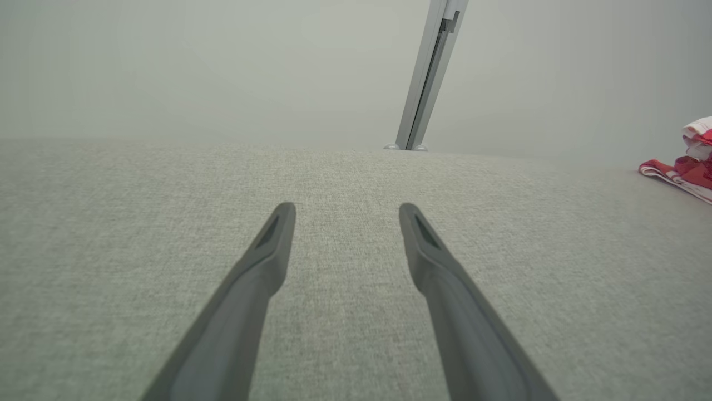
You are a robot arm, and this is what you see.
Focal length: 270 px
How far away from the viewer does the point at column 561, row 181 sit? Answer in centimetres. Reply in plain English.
Around 27.0 centimetres.

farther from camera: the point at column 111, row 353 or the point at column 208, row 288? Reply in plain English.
The point at column 208, row 288 lies farther out.

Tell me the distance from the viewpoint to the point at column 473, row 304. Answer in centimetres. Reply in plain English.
6.4 centimetres from the camera.

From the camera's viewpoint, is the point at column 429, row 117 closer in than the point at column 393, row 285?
no

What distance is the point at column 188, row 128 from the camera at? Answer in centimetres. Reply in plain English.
Looks like 51.9 centimetres.

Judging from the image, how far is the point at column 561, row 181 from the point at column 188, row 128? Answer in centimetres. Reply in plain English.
Straight line: 59.2 centimetres.

